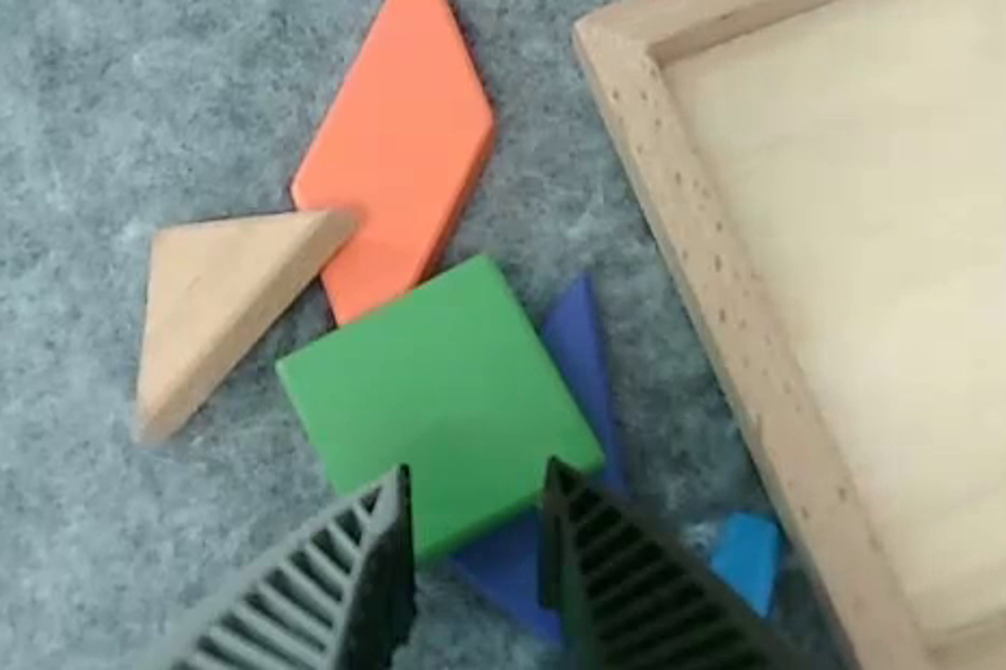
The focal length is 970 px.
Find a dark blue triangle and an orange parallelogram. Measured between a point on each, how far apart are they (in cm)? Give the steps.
Dark blue triangle: pixel (580, 351), depth ≈ 14.7 cm
Orange parallelogram: pixel (399, 141), depth ≈ 15.7 cm
Offset across the image ≈ 4.4 cm
Depth offset = 15.7 − 14.7 = 1.0 cm
Straight-line distance = √(offset across the image² + depth offset²) = √(4.4² + 1.0²) = 4.5 cm
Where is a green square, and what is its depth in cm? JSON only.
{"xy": [435, 400], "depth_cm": 13.7}
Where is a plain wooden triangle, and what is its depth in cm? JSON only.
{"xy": [219, 301], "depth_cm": 15.3}
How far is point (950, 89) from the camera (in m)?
0.159
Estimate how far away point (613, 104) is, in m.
0.155
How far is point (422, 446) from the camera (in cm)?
13.6
